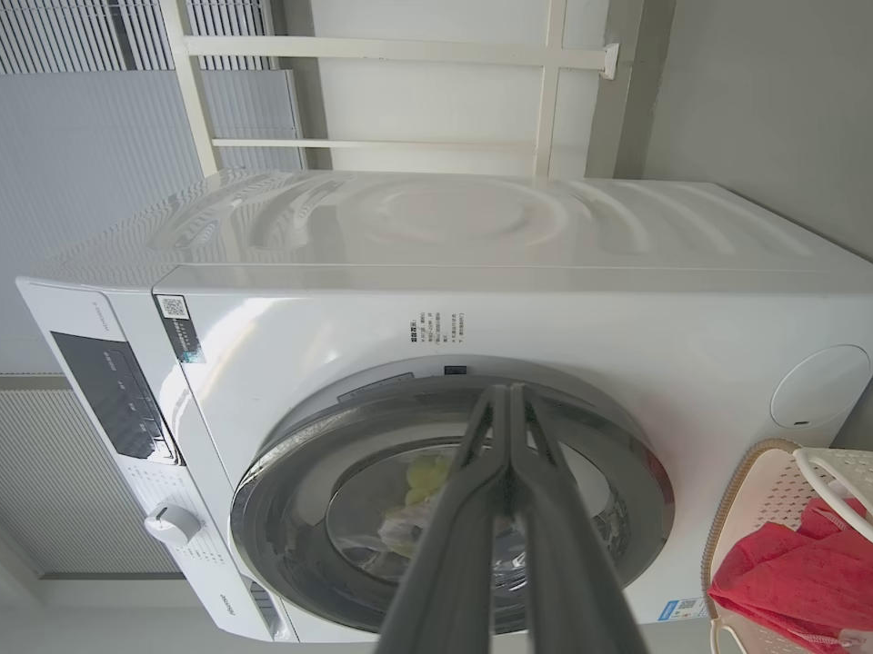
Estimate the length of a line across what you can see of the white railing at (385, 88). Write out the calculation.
Physical span ≈ 72.3 cm
Endpoints: (180, 88), (556, 88)
Span in pixels = 556 - 180 = 376 px
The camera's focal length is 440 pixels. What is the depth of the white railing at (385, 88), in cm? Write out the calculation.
Distance from the camera = focal length * physical span / span in pixels = 440 * 72.3 / 376 = 84.6 cm
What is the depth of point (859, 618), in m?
0.331
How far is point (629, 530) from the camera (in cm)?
47.1
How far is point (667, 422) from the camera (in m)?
0.436
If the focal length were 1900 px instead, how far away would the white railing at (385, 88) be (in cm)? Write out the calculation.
Distance from the camera = focal length * physical span / span in pixels = 1900 * 72.3 / 376 = 365.3 cm
